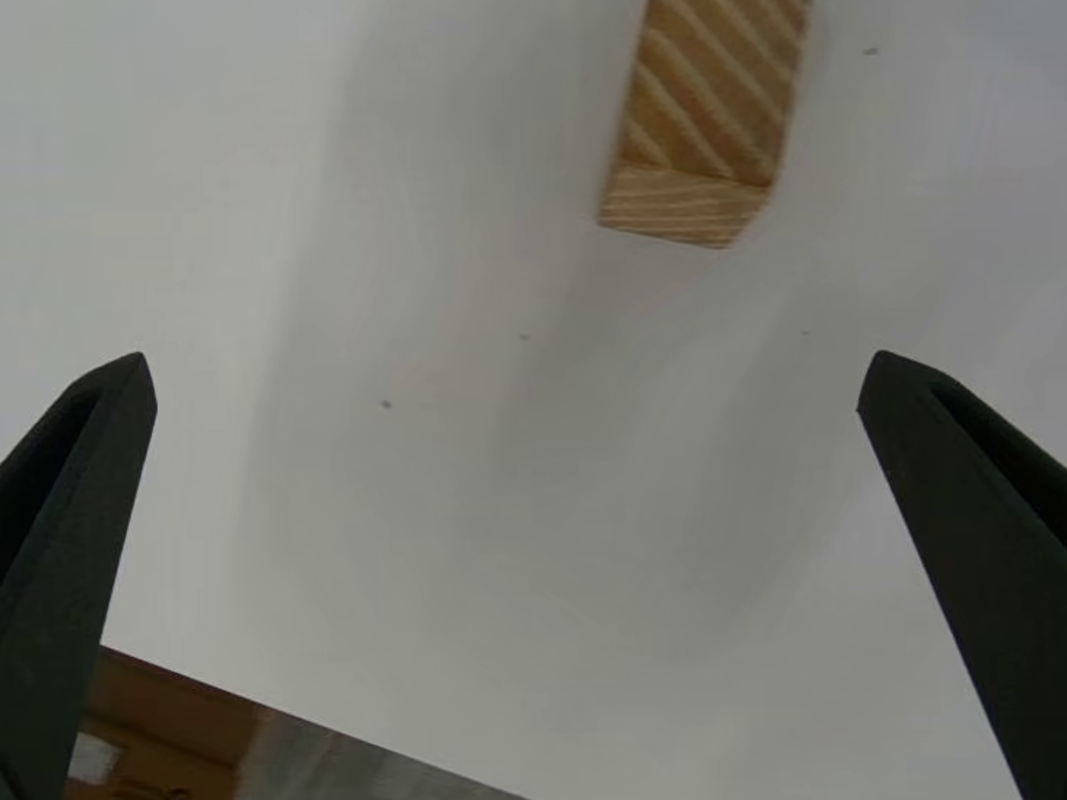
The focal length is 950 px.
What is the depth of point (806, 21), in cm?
14.6
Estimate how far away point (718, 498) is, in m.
0.218
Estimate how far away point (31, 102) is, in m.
0.190
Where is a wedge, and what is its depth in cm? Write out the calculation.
Pixel: (705, 105)
Edge pixels: (628, 87), (789, 122)
Apparent size = sqrt((789 - 628)^2 + (122 - 87)^2) = 165 px
Physical size: about 2.6 cm
Distance = focal length * physical size / apparent size = 950 * 2.6 / 165 = 15.0 cm
